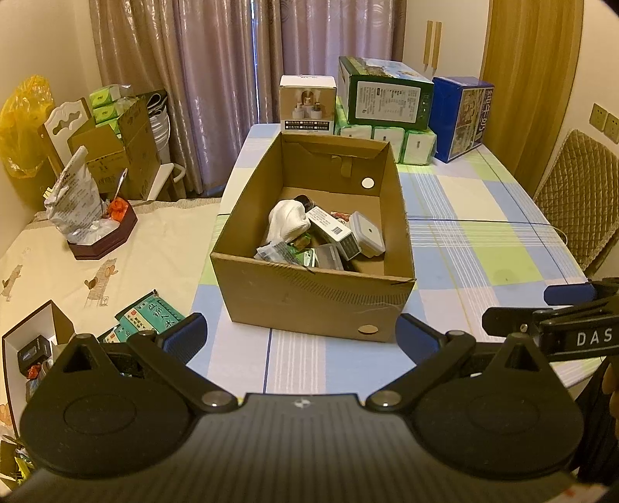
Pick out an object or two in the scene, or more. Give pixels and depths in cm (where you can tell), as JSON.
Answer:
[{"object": "padded chair", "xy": [577, 194]}, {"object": "open cardboard box", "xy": [310, 298], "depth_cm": 31.2}, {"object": "dark tray", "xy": [105, 240], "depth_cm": 83.1}, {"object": "clear lidded container", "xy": [368, 234]}, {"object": "white carton", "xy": [335, 234], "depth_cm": 40.5}]

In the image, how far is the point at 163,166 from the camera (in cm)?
138.1

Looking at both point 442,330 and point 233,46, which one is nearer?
point 442,330

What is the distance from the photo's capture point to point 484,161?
745 mm

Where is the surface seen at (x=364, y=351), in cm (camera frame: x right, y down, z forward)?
(8.1, 13.8, 34.9)

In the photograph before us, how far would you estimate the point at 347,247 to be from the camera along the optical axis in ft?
1.309

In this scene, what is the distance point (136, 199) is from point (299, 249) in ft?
3.300

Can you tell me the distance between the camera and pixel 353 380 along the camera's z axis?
32.2 cm

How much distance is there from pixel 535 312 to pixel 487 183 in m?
0.671

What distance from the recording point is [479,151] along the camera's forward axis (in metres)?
0.794

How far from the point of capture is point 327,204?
57.3cm

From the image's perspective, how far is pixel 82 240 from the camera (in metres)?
0.811

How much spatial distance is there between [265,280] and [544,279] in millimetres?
535

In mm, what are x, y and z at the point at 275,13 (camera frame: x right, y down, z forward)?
(-140, -1221, 1154)

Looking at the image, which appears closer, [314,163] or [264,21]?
[314,163]

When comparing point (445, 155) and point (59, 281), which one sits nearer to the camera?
point (445, 155)

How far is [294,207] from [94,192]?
91.9cm

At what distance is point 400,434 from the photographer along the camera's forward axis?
47mm
